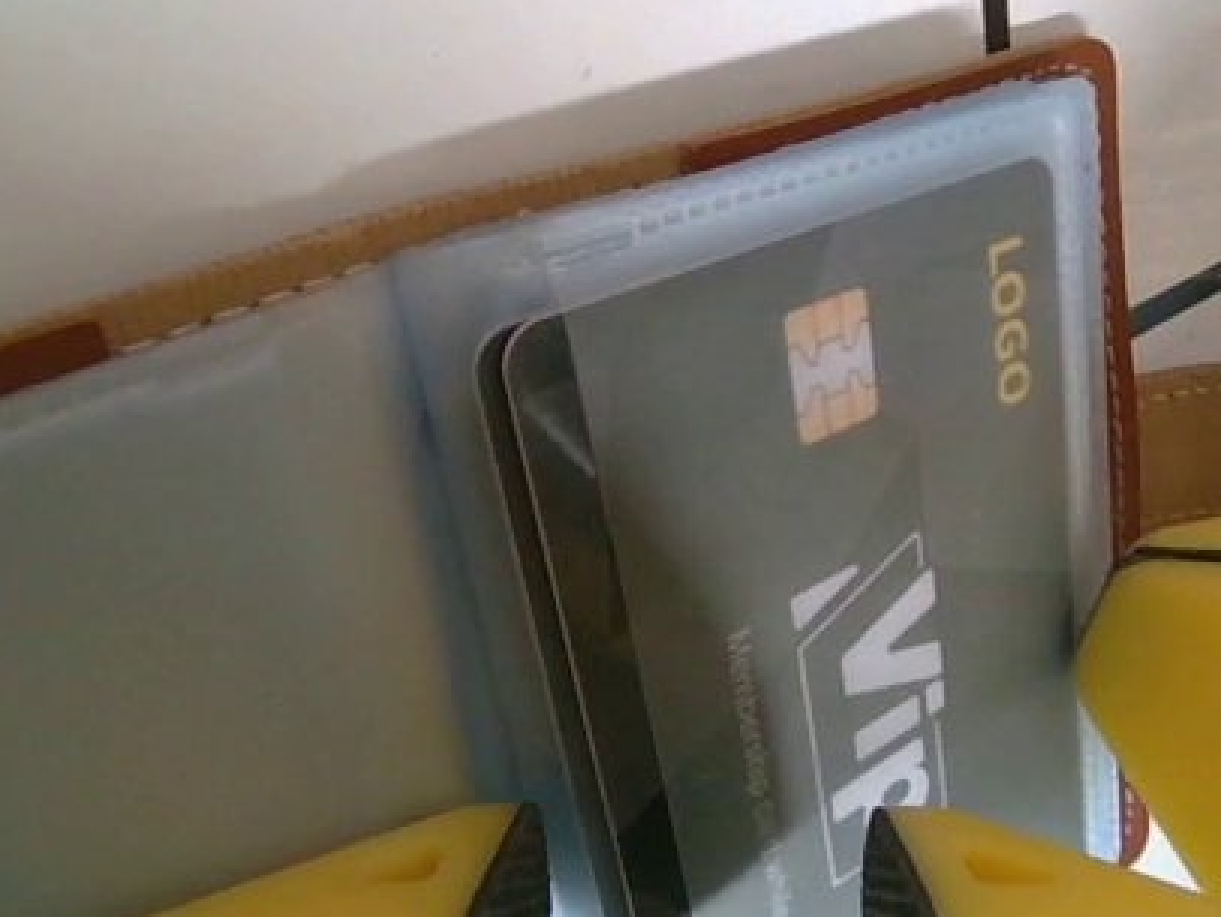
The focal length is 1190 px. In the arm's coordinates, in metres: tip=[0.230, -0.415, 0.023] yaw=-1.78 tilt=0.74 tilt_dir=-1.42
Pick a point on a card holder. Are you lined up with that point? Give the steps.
Card holder: pixel (91, 599)
Going straight down, the gripper lands at: (694, 851)
Error right in the image: about -0.039 m
Error up in the image: about 0.029 m
Image right, in the arm's axes = (cos(yaw), sin(yaw)) = (cos(-1.78), sin(-1.78)) = (-0.208, -0.978)
Image up, in the arm's axes = (-sin(yaw), cos(yaw)) = (0.978, -0.208)
Move = error right * image right + error up * image up = -0.039 * (-0.208, -0.978) + 0.029 * (0.978, -0.208) = (0.036, 0.032) m
Goal = tip + move = (0.230, -0.415) + (0.036, 0.032) = (0.266, -0.383) m
Length of the move = sqrt(0.036^2 + 0.032^2) = 0.048 m
Lined up (within 0.02 m)? 0.048 >= 0.02, so no
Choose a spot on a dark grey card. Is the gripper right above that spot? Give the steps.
Dark grey card: pixel (843, 569)
Going straight down, the gripper lands at: (694, 851)
Error right in the image: about 0.015 m
Error up in the image: about 0.021 m
Image right, in the arm's axes = (cos(yaw), sin(yaw)) = (cos(-1.78), sin(-1.78)) = (-0.208, -0.978)
Image up, in the arm's axes = (-sin(yaw), cos(yaw)) = (0.978, -0.208)
Move = error right * image right + error up * image up = 0.015 * (-0.208, -0.978) + 0.021 * (0.978, -0.208) = (0.017, -0.019) m
Goal = tip + move = (0.230, -0.415) + (0.017, -0.019) = (0.247, -0.434) m
Length of the move = sqrt(0.017^2 + (-0.019)^2) = 0.025 m
Lined up (within 0.02 m)? 0.025 >= 0.02, so no
